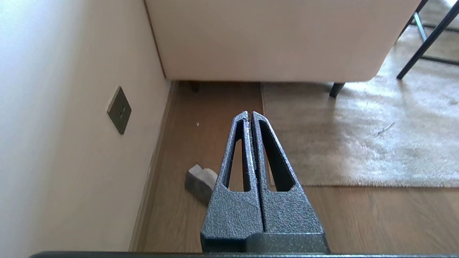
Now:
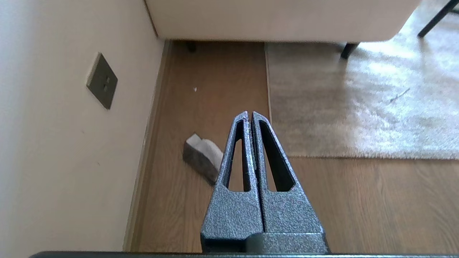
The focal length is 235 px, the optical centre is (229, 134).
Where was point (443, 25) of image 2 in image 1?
[418, 69]
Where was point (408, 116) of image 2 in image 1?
[395, 147]
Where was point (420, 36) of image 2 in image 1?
[398, 78]
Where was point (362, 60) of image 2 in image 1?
[349, 98]
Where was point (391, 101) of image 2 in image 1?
[378, 134]
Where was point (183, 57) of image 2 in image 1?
[187, 96]
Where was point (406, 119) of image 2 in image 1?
[394, 150]
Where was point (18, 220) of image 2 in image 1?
[45, 218]
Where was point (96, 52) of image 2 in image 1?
[116, 86]
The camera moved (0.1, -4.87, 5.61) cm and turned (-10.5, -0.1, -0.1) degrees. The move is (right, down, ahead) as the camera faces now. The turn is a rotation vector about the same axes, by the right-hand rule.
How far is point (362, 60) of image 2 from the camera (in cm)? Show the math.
Same point in image 1: (349, 98)
Lens distortion: small
With the camera's turn undone = (349, 98) rotated by (10.5, 0.1, 0.1) degrees = (355, 52)
Parallax in y = 52 - 60 = -8 px, too small to triangulate
Depth ≈ 97.1 cm
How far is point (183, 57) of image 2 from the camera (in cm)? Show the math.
Same point in image 1: (187, 96)
Lens distortion: small
With the camera's turn undone = (187, 96) rotated by (10.5, 0.1, 0.1) degrees = (186, 50)
Parallax in y = 50 - 57 = -7 px, too small to triangulate
Depth ≈ 97.5 cm
